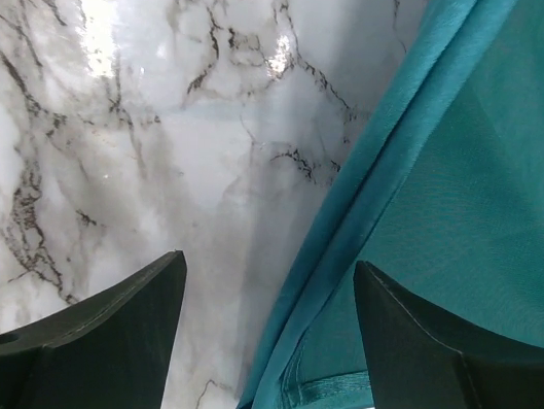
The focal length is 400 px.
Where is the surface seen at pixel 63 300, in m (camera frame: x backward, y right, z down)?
(-0.148, -0.077, 0.035)

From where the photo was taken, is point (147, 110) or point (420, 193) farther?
point (420, 193)

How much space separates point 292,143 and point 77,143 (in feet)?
0.261

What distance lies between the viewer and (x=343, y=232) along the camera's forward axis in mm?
132

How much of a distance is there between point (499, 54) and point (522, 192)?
0.068 metres

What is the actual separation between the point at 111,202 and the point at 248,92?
0.066 metres

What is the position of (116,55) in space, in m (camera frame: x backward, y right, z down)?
(-0.143, -0.054, -0.052)

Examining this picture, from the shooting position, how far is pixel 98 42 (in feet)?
0.462

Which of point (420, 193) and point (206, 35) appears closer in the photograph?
point (206, 35)

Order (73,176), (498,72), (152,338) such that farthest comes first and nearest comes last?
(498,72) > (73,176) > (152,338)

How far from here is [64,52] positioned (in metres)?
0.138

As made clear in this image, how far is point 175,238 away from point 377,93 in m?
0.103

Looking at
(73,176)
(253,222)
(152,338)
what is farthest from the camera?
(253,222)

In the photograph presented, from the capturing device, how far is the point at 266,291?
171mm

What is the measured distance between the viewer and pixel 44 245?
0.144 m

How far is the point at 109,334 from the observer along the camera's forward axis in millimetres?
87

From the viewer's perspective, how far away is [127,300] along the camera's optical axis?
0.329 feet

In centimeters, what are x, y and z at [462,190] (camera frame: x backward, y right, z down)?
(-18.8, 9.0, -0.7)

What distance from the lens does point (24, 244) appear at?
0.142 metres

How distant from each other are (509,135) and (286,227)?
0.119 metres

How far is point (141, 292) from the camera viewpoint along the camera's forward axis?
0.352ft

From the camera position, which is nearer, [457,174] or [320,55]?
[320,55]

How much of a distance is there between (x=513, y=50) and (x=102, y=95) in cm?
18.1
